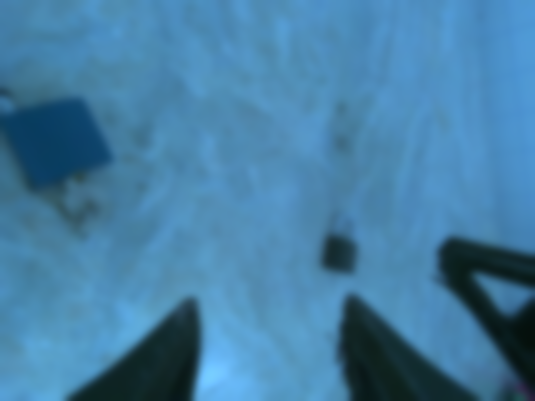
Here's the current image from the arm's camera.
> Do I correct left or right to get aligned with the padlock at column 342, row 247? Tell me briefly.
Right for the padlock at column 342, row 247.
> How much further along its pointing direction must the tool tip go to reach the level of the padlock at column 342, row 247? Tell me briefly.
0.158 m forward.
